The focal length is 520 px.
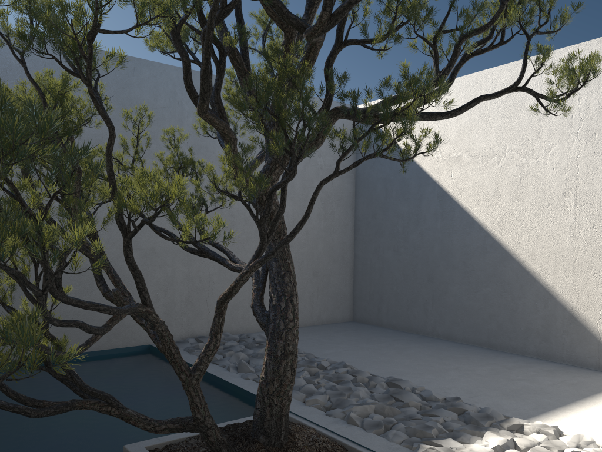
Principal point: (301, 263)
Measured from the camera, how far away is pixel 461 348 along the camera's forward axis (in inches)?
203

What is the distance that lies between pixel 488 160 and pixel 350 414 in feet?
10.6

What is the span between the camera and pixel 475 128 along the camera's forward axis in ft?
17.2

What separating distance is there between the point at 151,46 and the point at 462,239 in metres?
3.79

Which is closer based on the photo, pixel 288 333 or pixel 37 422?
pixel 288 333

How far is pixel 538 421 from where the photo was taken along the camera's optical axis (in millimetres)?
3119

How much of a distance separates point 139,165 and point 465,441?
3.79 meters

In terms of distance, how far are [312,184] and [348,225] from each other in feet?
2.50

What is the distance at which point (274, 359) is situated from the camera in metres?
2.39

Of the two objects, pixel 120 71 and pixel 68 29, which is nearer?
pixel 68 29

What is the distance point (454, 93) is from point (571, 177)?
1583 mm

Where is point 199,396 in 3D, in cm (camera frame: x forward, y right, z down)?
(221, -43, 56)

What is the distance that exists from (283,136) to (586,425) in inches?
101

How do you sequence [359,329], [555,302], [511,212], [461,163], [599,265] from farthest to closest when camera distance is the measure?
[359,329] > [461,163] > [511,212] > [555,302] > [599,265]

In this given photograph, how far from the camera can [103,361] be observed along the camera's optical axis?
4645 millimetres

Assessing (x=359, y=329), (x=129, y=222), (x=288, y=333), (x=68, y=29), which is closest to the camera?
(x=68, y=29)

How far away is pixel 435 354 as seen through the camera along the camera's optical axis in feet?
16.0

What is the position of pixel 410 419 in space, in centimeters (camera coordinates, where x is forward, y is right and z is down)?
(307, 65, 92)

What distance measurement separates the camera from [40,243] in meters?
1.03

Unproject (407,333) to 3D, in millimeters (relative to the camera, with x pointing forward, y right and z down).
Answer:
(5930, 1217, 793)

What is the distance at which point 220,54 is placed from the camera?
2.09 meters

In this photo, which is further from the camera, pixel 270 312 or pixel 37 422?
pixel 37 422

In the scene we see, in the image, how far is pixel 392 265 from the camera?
6178 mm
